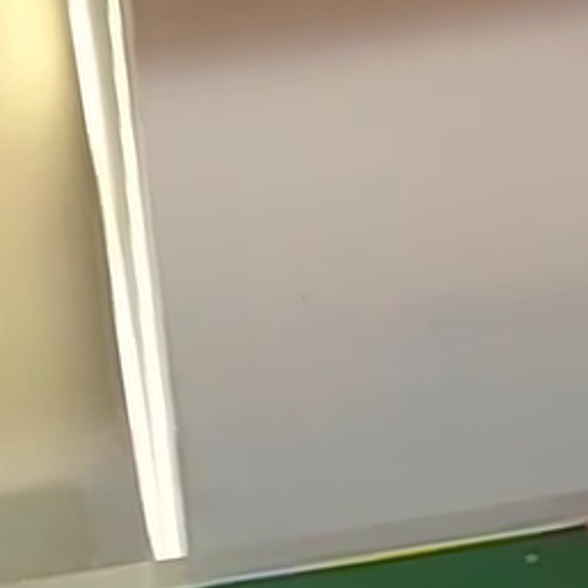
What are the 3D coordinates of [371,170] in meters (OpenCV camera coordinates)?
(0.068, -0.109, 1.422)

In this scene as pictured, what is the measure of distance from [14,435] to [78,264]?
0.244m

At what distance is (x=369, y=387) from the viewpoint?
142.7cm

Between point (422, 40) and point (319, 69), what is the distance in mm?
93

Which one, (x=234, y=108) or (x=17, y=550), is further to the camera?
(x=17, y=550)

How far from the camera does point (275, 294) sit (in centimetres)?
138.3

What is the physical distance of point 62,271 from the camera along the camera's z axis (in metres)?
1.772

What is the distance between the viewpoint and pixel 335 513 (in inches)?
55.60

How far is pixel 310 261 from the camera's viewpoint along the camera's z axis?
4.579 feet

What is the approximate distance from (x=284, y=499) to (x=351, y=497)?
0.067 m

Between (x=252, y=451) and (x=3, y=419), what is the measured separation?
0.582m

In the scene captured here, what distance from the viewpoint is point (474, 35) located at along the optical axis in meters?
1.425

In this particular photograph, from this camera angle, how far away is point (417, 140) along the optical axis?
1431 mm

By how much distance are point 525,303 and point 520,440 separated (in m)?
0.127

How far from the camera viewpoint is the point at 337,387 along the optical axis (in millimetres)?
1413

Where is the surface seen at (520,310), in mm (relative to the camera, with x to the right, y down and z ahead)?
(206, 16, 1470)

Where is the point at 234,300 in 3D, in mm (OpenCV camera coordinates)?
(-52, 6, 1363)

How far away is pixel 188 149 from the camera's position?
1.370 m

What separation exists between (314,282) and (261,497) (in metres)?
0.196
